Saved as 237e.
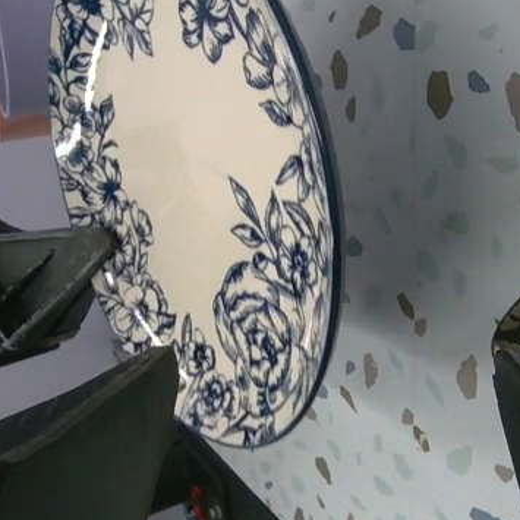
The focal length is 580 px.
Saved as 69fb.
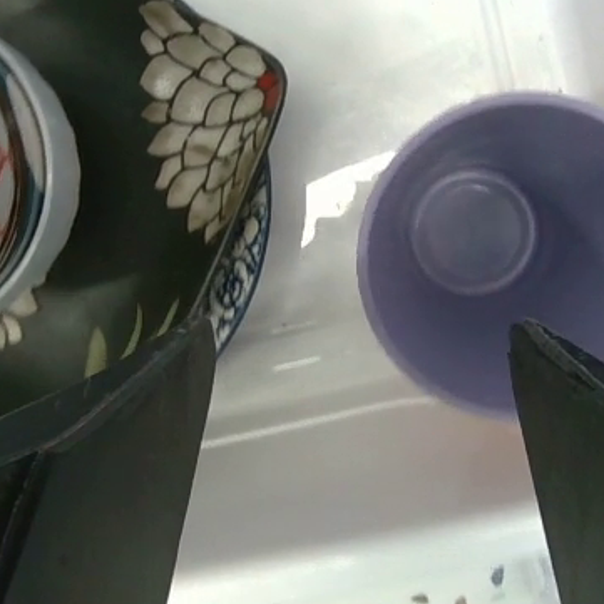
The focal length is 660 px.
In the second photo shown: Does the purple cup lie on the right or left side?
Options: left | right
right

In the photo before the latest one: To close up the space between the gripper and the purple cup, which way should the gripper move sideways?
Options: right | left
left

